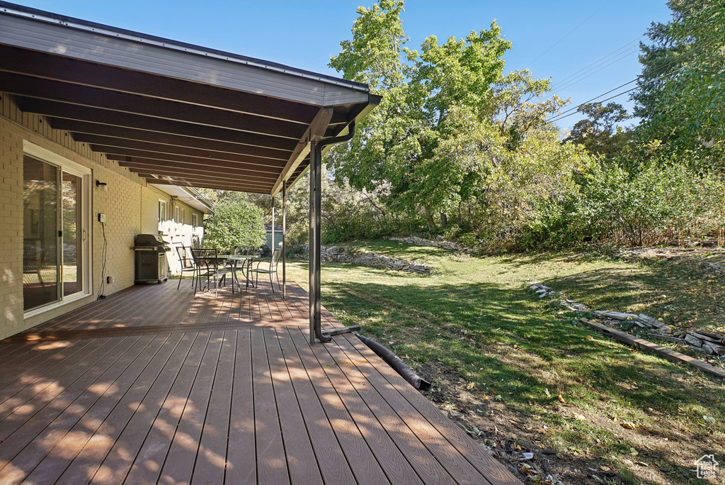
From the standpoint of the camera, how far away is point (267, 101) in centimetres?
338

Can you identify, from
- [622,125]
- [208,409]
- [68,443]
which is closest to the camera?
[68,443]

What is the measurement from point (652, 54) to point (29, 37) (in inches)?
920

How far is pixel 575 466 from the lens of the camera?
7.25 ft

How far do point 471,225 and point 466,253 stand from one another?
2764 mm

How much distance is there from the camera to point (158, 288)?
7.37 m

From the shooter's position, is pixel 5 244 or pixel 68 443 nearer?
pixel 68 443

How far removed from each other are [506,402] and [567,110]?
16.0 meters

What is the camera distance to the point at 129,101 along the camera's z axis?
350 centimetres

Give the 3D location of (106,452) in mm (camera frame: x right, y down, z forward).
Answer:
(-1240, 1014, 1793)

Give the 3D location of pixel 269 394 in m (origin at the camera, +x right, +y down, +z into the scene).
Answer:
(-0.63, 1.02, 2.49)

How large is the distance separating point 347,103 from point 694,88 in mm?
4604

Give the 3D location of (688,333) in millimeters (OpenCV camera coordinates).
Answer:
(3889, 1085, 4414)

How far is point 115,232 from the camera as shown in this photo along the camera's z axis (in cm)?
649

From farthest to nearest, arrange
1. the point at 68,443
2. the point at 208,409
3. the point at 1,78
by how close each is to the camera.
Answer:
the point at 1,78, the point at 208,409, the point at 68,443

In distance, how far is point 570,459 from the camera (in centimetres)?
229

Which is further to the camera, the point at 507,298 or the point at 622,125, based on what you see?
the point at 622,125

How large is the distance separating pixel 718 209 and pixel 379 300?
7.75 meters

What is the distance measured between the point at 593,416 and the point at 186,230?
47.5 ft

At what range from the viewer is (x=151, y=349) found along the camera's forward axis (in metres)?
3.41

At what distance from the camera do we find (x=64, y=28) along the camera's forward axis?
90.7 inches

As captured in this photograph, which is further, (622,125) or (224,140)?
(622,125)

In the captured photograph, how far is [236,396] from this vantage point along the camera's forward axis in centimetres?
246
